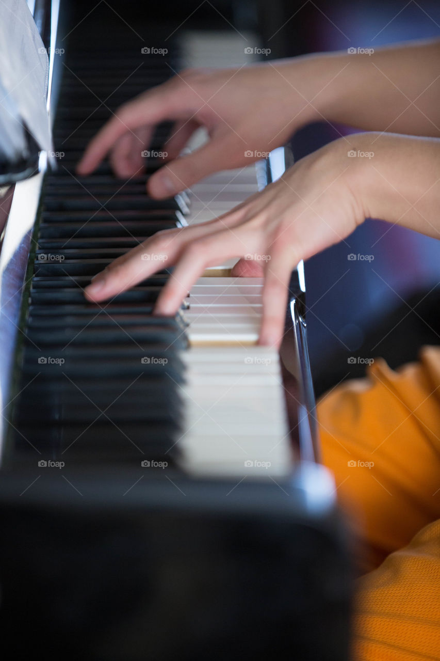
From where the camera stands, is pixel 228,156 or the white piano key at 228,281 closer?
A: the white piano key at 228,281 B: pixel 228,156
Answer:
A: the white piano key at 228,281
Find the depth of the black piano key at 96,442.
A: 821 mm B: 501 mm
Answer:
B: 501 mm
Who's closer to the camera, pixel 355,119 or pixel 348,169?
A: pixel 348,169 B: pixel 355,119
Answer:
A: pixel 348,169
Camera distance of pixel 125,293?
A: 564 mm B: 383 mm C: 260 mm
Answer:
A: 564 mm
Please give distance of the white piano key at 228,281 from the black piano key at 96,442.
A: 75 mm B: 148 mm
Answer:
B: 148 mm
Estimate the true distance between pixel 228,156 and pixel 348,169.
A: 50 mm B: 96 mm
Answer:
B: 96 mm
